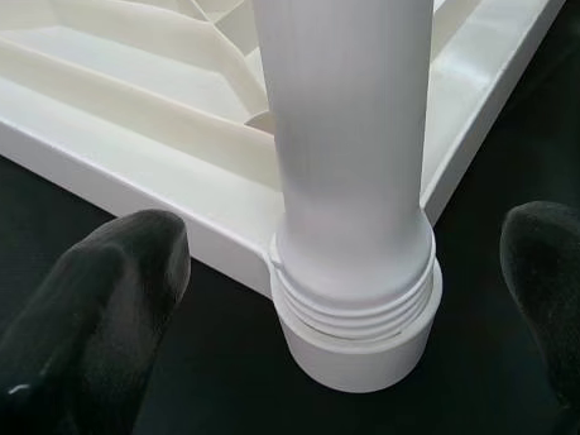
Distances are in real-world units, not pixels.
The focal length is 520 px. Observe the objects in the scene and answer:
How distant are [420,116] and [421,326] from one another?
0.067 meters

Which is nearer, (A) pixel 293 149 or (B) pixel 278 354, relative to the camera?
(A) pixel 293 149

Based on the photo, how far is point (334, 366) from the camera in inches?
6.28

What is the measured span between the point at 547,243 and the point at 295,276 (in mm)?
75

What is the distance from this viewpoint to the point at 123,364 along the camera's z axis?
0.073 metres

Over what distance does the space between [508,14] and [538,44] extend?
27 mm

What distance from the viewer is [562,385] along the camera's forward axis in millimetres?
80

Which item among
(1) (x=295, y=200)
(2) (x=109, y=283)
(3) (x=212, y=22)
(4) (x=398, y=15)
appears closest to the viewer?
(2) (x=109, y=283)

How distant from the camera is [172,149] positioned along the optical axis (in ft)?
0.811

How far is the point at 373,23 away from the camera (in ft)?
0.306

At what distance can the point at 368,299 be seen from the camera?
0.141m

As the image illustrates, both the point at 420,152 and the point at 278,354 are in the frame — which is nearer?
the point at 420,152

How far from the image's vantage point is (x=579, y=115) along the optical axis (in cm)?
26.6

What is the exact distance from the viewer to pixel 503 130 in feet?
0.857

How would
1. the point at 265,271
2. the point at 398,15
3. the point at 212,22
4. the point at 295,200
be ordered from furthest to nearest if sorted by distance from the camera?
the point at 212,22 → the point at 265,271 → the point at 295,200 → the point at 398,15

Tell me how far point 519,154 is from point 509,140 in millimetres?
10

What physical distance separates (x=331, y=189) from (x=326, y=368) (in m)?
0.069

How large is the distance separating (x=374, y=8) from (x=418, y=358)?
12.1 centimetres

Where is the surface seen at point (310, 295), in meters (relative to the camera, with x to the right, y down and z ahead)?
(0.006, 0.022, 0.145)

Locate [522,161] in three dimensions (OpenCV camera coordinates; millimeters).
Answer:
(113, -27, 246)

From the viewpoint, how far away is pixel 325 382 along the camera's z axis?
0.566 ft

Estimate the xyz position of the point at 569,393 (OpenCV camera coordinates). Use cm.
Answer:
(4.2, 2.7, 7.8)
